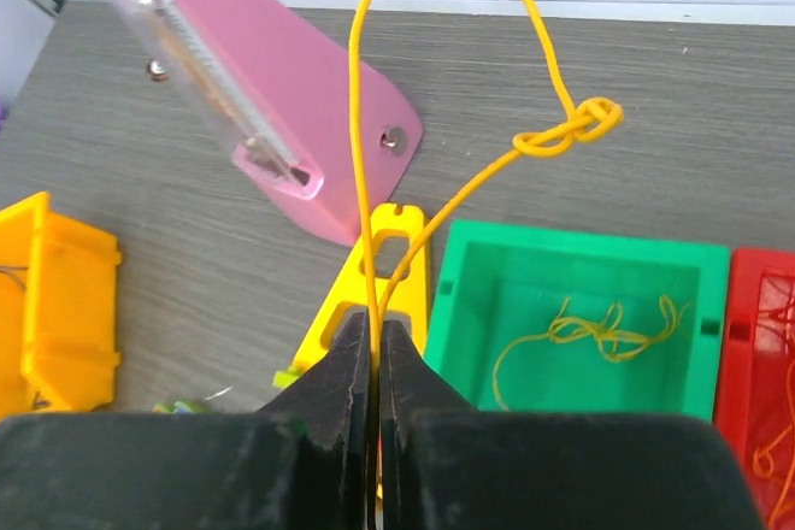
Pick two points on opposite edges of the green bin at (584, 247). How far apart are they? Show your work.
Physical size ≈ 12.0 cm
Opposite edges: (432, 310), (721, 339)
Size in the image = √((721 − 432)² + (339 − 310)²) = 290 px
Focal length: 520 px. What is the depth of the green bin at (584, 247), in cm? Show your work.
Distance = focal length × physical size ÷ size in the image = 520 × 12.0 ÷ 290 = 21.5 cm
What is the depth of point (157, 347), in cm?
41.0
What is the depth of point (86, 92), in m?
0.54
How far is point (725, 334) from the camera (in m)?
0.20
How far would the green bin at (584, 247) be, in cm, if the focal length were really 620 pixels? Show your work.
Distance = focal length × physical size ÷ size in the image = 620 × 12.0 ÷ 290 = 25.7 cm
